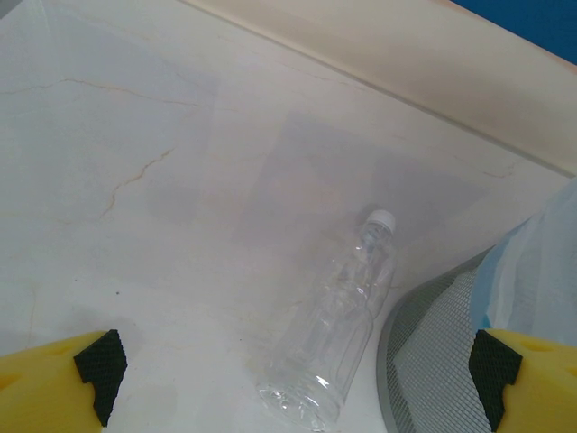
- Relative to the hand, does the bottle at x=309, y=372 fall on the left or right?
- right
- Relative to the hand, does the white cap at x=381, y=216 fall on the left or right?
- right
- Please estimate how far the bottle at x=309, y=372 lies ahead of the gripper tips along its pointing axis.
- 0.140 metres
- Estimate how much forward motion is left before the fingertips come level with the white cap at x=381, y=216.
- 0.251 metres
